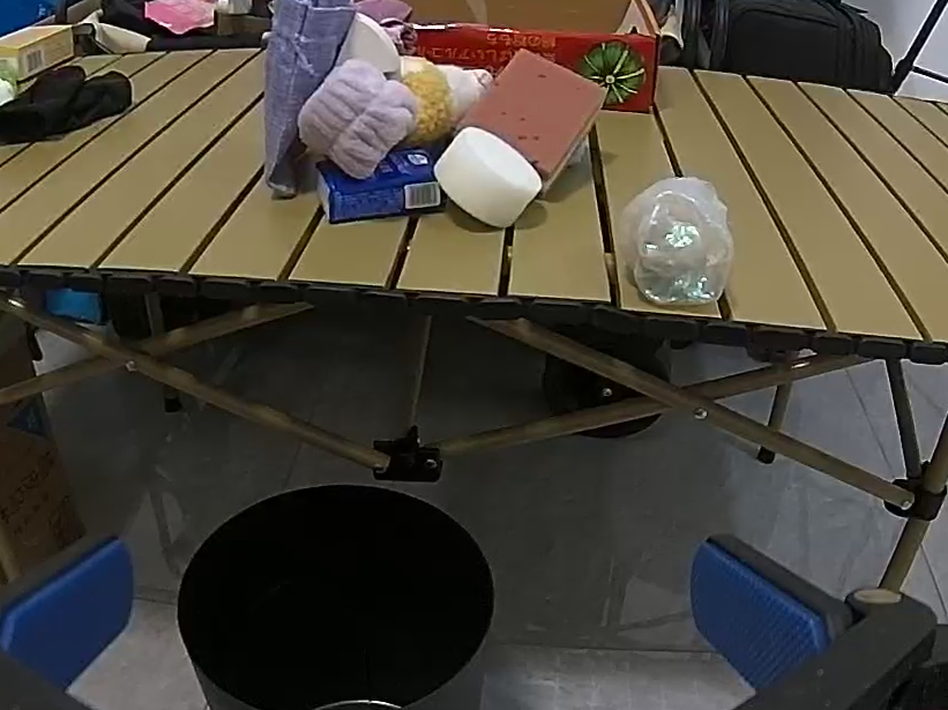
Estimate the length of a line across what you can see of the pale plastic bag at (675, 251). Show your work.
Real size ≈ 6.6 cm
Edge pixels: (675, 178), (675, 304)
Size in the image = 304 - 178 = 126 px
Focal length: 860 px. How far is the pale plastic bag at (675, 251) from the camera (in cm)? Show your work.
Distance from the camera = focal length × real size / size in the image = 860 × 6.6 / 126 = 45.0 cm
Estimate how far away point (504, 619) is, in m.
0.881
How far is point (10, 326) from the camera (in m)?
0.777
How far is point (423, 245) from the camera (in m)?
0.504
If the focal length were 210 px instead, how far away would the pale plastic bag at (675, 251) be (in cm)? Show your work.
Distance from the camera = focal length × real size / size in the image = 210 × 6.6 / 126 = 11.0 cm
